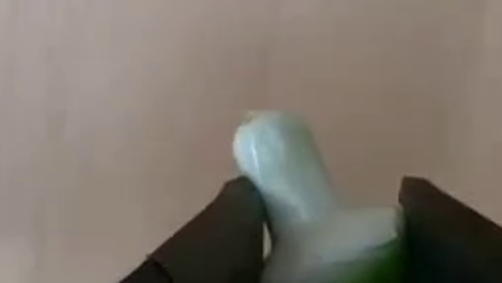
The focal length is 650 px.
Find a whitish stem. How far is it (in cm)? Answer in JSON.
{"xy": [273, 150], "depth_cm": 9.9}
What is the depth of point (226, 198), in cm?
9.6
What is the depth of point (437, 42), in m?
0.157
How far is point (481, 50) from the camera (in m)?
0.157
